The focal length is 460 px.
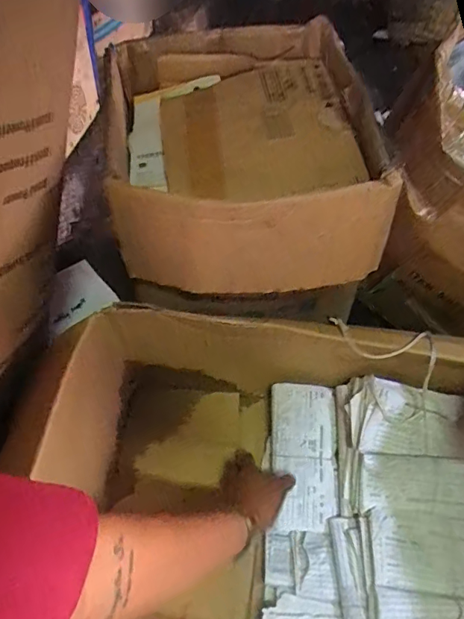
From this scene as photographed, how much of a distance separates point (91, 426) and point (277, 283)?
1.322 feet

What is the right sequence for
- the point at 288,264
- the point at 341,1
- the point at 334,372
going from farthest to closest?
1. the point at 341,1
2. the point at 334,372
3. the point at 288,264

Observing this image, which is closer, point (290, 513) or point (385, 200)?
point (385, 200)

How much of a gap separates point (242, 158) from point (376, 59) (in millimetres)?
1125

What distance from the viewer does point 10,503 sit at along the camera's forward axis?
255mm

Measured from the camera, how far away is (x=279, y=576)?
2.074 feet

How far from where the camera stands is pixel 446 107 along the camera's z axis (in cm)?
50.9

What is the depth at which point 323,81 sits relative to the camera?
650 mm

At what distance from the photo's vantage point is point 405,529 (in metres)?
0.615

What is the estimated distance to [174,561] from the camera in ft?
1.385

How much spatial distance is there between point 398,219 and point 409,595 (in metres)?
0.492

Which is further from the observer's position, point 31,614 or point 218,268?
point 218,268

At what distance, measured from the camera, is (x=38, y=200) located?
0.533 meters

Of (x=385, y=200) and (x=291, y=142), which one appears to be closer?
(x=385, y=200)

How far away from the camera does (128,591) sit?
37.0 cm

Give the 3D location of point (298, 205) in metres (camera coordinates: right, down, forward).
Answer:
(0.072, -0.113, 0.498)

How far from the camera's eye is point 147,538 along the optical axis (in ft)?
1.318

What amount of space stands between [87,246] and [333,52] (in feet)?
2.324

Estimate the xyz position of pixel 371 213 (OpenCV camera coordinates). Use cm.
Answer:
(16.1, -11.0, 52.8)

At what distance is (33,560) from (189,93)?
2.088 ft

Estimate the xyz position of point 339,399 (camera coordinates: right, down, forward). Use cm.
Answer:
(17.2, 14.3, 73.3)

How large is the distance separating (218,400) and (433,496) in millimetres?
364

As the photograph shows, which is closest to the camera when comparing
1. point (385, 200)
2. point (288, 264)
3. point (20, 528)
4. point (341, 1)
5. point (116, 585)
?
point (20, 528)
